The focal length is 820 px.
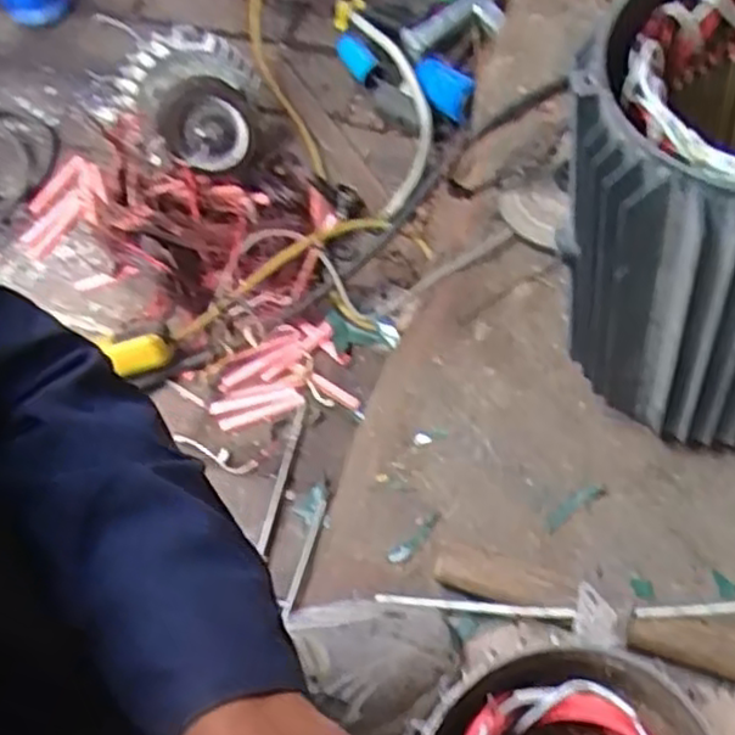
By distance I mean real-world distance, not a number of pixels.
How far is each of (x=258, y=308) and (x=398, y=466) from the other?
366 mm

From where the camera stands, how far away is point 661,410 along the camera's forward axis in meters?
0.612

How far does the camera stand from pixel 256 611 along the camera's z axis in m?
0.297

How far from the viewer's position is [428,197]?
42.46 inches

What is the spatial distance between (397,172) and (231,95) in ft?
0.714

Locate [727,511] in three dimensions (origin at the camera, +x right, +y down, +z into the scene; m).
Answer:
(0.278, 0.110, 0.597)

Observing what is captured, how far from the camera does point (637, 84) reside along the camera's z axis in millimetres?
505

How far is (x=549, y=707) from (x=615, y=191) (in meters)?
0.292

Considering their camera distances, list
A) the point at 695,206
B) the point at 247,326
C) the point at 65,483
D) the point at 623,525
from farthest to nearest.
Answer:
the point at 247,326 > the point at 623,525 > the point at 695,206 > the point at 65,483

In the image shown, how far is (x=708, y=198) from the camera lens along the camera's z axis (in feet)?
1.431

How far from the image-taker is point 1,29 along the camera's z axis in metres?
1.491

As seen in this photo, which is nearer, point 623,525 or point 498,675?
point 498,675

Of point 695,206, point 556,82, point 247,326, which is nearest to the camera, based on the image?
point 695,206

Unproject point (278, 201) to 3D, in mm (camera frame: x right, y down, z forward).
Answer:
(-105, -199, 1066)

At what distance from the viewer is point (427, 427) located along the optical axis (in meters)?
0.699

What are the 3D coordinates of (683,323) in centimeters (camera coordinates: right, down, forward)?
(20.9, -3.0, 53.0)

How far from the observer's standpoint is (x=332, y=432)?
92.1 centimetres

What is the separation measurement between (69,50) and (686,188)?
1.220m

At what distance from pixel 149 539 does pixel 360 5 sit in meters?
1.194

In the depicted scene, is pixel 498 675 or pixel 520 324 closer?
pixel 498 675

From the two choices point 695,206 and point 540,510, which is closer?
point 695,206

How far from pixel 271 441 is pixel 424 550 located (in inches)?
13.32

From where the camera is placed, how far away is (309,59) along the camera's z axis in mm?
1334
